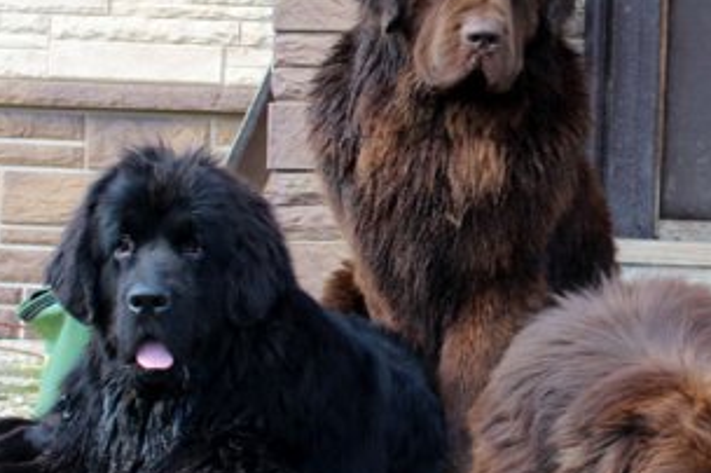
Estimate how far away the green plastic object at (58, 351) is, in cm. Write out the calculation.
Edges: (34, 289), (53, 404)
Physical size ≈ 32.4 cm
Size in the image = √((53 - 34)² + (404 - 289)²) = 117 px
Focal length ≈ 1880 px
Depth = focal length × physical size / size in the image = 1880 × 32.4 / 117 = 520.6 cm
